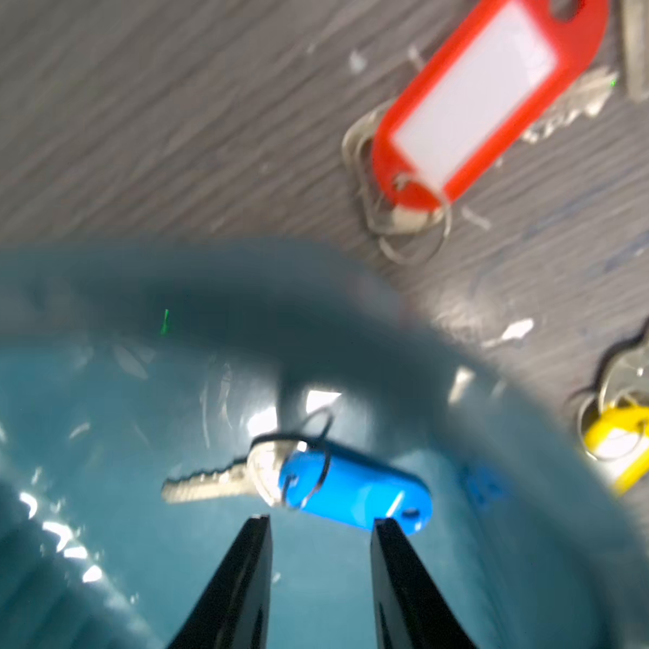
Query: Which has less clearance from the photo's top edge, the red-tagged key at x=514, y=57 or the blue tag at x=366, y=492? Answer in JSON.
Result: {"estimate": "the red-tagged key"}
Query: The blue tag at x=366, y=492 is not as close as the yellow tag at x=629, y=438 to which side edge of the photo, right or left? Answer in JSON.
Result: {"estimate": "right"}
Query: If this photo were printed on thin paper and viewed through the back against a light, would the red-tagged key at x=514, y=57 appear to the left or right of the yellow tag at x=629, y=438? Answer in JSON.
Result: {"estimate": "right"}
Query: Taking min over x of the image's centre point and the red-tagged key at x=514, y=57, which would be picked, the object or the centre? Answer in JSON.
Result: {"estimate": "the centre"}
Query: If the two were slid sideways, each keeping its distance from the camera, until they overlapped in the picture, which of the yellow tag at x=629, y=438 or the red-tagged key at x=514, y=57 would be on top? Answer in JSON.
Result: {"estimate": "the red-tagged key"}
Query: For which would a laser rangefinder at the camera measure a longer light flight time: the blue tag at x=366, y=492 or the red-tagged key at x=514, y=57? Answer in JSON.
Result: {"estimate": "the blue tag"}
